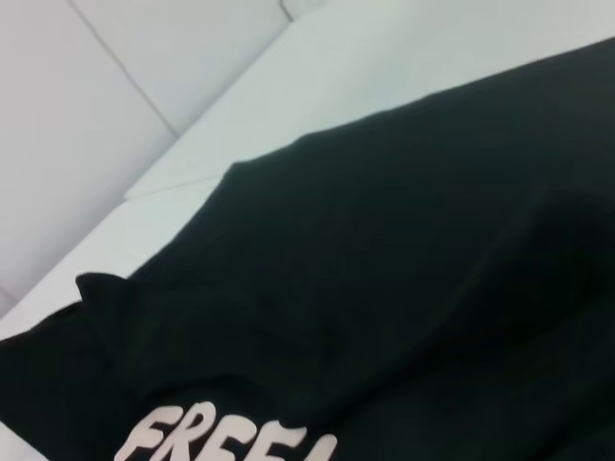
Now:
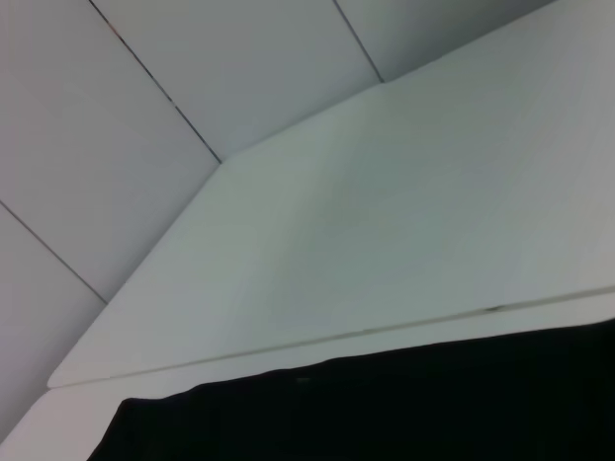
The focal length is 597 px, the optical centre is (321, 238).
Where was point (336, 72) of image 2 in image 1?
out of view
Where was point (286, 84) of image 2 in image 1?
out of view
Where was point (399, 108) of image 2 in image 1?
out of view
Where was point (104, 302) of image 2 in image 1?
[176, 136]
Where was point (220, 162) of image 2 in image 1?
[292, 20]
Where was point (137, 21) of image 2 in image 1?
out of view
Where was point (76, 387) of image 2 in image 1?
[153, 192]
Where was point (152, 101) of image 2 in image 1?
out of view
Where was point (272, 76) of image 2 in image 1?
out of view
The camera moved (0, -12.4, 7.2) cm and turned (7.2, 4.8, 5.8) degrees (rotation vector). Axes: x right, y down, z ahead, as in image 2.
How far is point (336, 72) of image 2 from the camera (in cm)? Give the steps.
In image 1: out of view, so can't triangulate
Estimated depth ≈ 103.5 cm
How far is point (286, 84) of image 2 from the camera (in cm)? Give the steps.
In image 1: out of view, so can't triangulate
Estimated depth ≈ 108.1 cm
